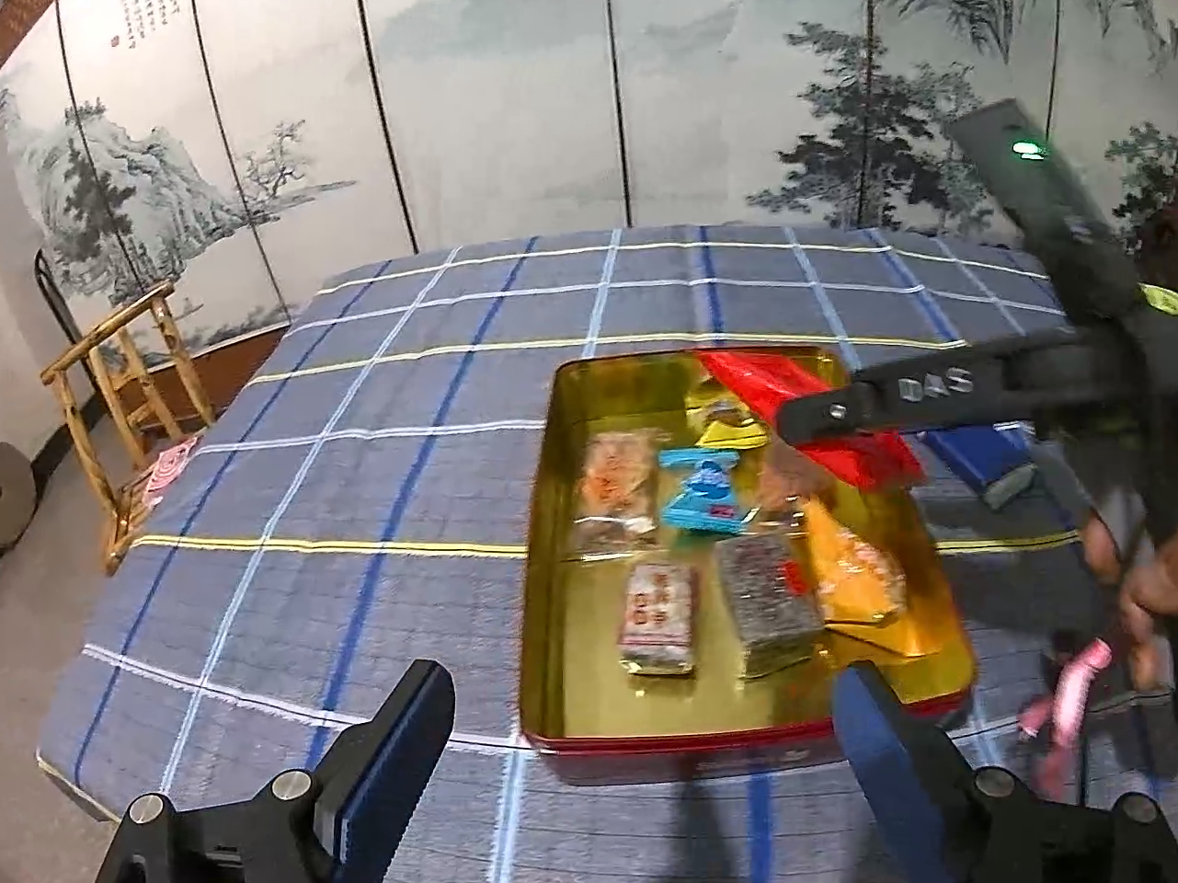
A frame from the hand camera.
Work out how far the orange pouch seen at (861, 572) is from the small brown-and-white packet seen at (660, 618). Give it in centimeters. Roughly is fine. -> 9 centimeters.
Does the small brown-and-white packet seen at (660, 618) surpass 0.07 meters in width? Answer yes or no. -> No.
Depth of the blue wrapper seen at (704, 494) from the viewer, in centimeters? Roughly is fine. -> 29 centimeters.
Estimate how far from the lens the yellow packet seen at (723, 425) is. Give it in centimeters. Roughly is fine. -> 33 centimeters.
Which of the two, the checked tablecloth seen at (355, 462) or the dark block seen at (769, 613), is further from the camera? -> The checked tablecloth.
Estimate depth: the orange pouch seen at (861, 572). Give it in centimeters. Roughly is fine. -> 24 centimeters.
